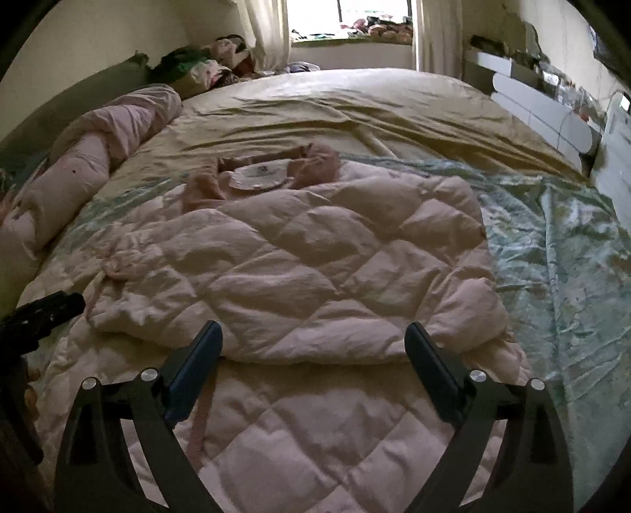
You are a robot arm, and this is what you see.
depth of point column 339, row 114 ... 501 mm
depth offset point column 394, row 90 relative to point column 230, row 182 ... 325 mm
camera range to point column 296, row 273 ... 191 mm
depth of point column 379, row 163 ... 352 mm
line length point column 339, row 114 to point column 394, row 90 ... 368 mm
lens-to-point column 366, row 380 distance ... 148 mm
distance from camera to point column 331, row 276 ... 189 mm
